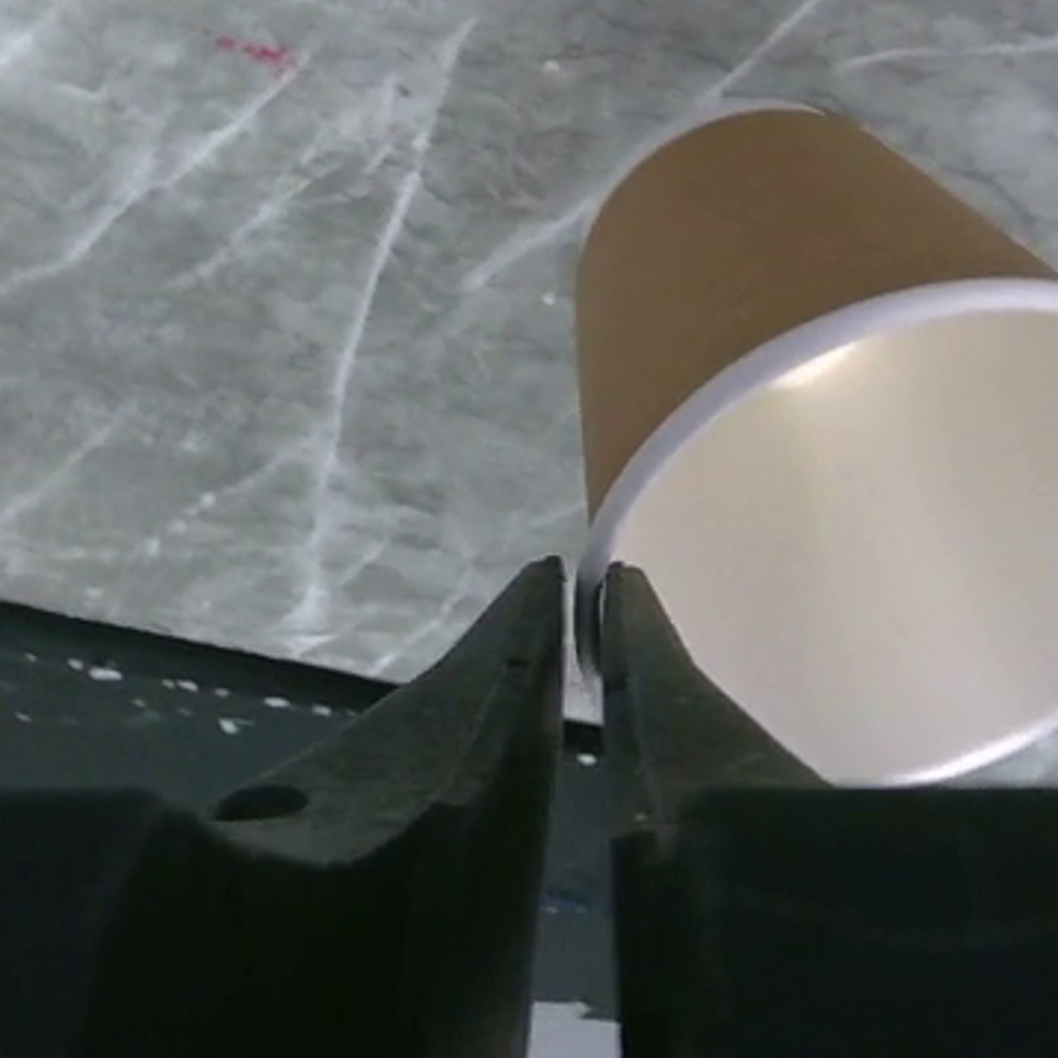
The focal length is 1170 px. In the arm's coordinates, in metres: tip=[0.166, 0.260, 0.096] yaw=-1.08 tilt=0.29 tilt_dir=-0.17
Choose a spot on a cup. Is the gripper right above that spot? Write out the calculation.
Cup: pixel (917, 480)
Where the gripper would land: (514, 279)
Offset right in the image: about 0.061 m
Offset up in the image: about -0.016 m
Image right, in the arm's axes = (cos(yaw), sin(yaw)) = (cos(-1.08), sin(-1.08)) = (0.471, -0.882)
Image up, in the arm's axes = (-sin(yaw), cos(yaw)) = (0.882, 0.471)
Move = offset right * image right + offset up * image up = 0.061 * (0.471, -0.882) + (-0.016) * (0.882, 0.471) = (0.015, -0.061) m
New position = tip + move = (0.166, 0.260) + (0.015, -0.061) = (0.181, 0.199) m
Length of the move = sqrt(0.015^2 + (-0.061)^2) = 0.063 m
Lined up (within 0.02 m)? 0.063 >= 0.02, so no
